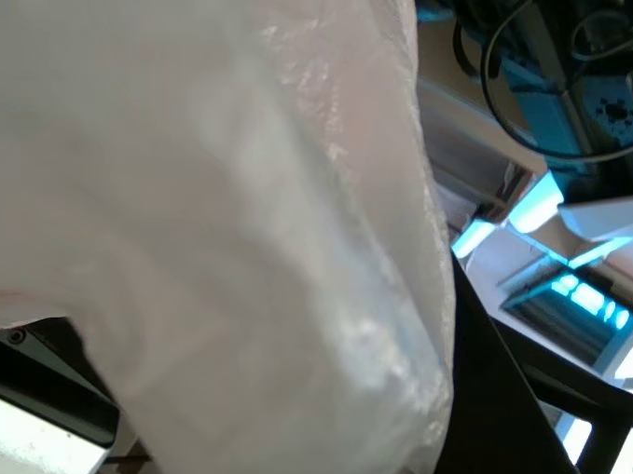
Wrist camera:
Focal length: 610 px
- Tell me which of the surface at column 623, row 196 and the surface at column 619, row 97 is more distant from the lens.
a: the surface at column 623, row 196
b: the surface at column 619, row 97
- a
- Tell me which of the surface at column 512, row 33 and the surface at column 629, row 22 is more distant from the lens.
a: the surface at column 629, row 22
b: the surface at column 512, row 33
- b
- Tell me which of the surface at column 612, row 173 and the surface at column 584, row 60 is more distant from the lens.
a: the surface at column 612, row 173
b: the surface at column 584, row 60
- a
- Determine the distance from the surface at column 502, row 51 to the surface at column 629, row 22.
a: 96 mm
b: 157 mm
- a
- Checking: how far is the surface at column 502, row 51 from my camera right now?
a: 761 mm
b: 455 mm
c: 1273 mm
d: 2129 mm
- b
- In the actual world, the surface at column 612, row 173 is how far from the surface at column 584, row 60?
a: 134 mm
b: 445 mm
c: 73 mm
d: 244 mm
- a
